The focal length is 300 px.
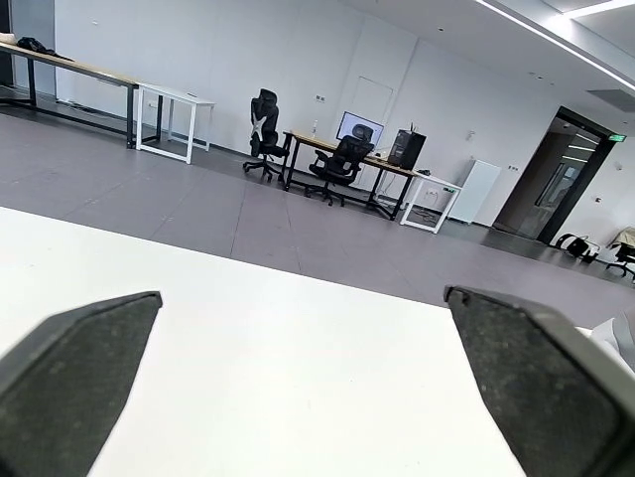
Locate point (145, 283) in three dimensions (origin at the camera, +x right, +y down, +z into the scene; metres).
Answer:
(-0.158, 0.017, 0.286)

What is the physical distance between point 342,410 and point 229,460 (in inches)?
3.49

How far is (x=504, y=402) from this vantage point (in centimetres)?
6.9

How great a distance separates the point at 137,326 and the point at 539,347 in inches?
3.81

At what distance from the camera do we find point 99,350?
6.8cm

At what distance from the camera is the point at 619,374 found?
0.152 ft

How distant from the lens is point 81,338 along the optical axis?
0.202 feet

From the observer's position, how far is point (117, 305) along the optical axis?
7.5 centimetres

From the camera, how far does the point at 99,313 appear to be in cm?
6.8

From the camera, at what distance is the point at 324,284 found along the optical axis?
1.260 ft

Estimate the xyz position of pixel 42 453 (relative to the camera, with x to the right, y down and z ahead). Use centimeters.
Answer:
(-4.5, 3.2, 4.9)

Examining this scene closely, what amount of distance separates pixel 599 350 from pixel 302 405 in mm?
198

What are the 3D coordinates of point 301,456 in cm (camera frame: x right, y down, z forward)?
(-0.7, 11.9, 18.9)

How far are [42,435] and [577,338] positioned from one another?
0.314ft

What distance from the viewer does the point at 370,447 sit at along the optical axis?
0.680 ft

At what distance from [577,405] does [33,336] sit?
0.096 m

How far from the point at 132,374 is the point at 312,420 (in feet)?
0.519

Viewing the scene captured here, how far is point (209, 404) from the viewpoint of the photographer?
19.8cm
